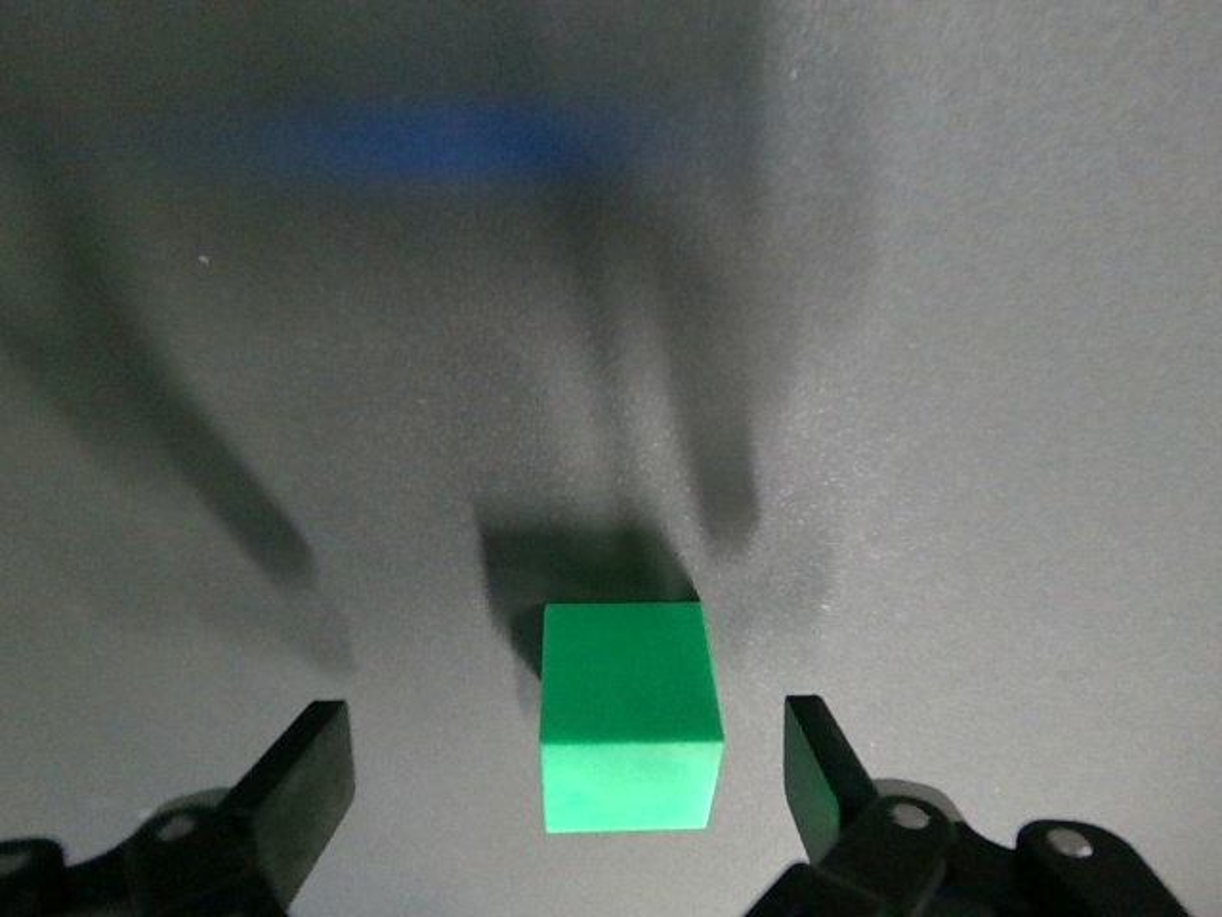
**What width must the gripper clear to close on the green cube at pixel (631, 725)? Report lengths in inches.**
1.3 in.

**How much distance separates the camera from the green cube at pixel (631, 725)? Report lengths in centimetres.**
14.0 cm.

